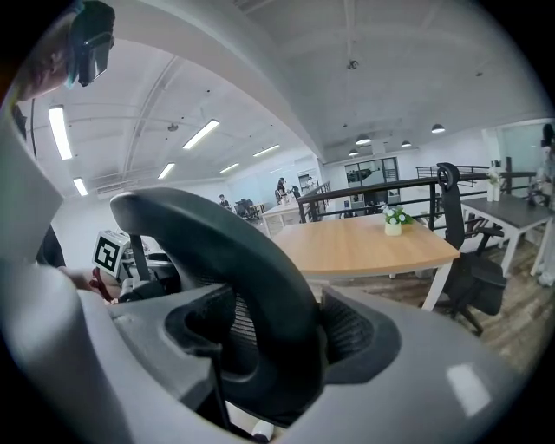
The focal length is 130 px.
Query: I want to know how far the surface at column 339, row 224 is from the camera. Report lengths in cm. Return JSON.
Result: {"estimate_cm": 113.8}
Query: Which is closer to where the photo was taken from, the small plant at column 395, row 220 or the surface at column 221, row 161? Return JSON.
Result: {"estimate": "small plant at column 395, row 220"}
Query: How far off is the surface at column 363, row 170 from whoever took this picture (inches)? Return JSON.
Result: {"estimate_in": 249.5}
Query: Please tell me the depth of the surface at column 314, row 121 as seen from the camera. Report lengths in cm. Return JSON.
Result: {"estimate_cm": 373.3}
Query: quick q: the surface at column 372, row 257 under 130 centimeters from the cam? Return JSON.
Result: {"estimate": true}
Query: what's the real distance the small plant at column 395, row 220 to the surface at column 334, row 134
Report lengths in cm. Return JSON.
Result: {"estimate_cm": 590.9}
